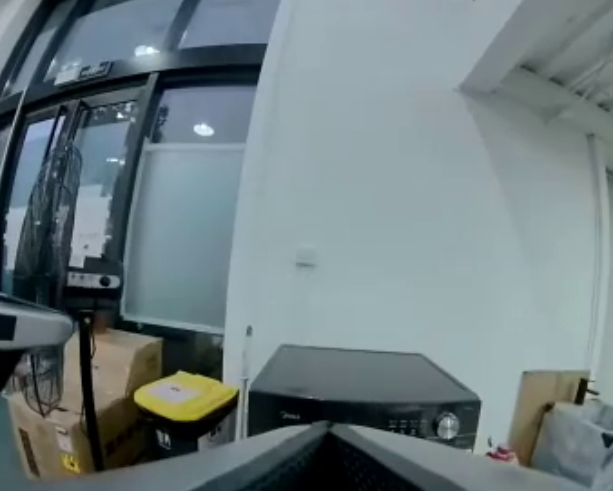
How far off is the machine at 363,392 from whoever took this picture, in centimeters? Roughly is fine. About 60 centimeters.
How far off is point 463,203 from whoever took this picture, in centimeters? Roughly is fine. About 139 centimeters.
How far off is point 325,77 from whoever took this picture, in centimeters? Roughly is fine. About 153 centimeters.
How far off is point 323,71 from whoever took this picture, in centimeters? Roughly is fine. About 154 centimeters.
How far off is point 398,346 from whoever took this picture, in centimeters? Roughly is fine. About 129 centimeters.
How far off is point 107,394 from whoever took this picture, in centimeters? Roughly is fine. About 107 centimeters.
